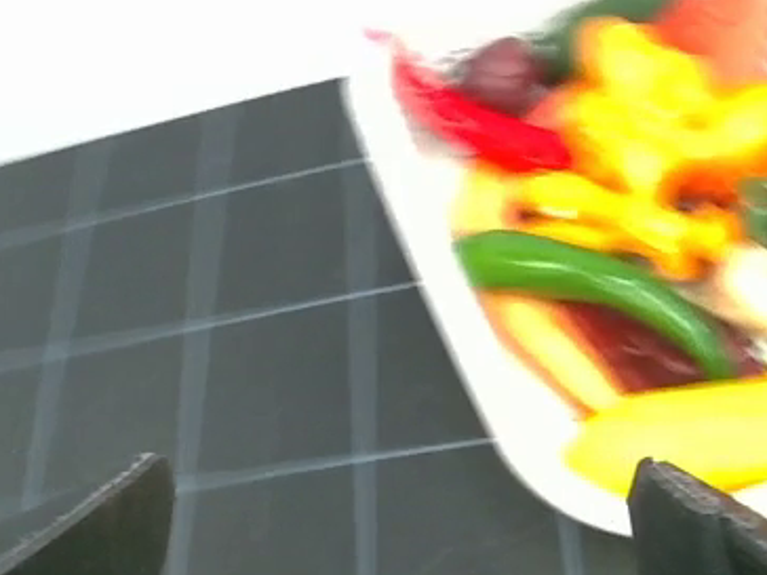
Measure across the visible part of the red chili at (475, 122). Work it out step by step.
Physical size ≈ 11.0 cm
Edges: (392, 75), (559, 169)
Size in the image = √((559 − 392)² + (169 − 75)²) = 192 px
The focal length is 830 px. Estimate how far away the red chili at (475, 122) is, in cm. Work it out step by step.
Depth = focal length × physical size ÷ size in the image = 830 × 11.0 ÷ 192 = 47.6 cm
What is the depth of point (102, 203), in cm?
60.0
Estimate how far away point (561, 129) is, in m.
0.446
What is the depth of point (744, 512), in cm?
11.7
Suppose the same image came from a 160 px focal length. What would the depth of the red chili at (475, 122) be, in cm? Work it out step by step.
Depth = focal length × physical size ÷ size in the image = 160 × 11.0 ÷ 192 = 9.2 cm
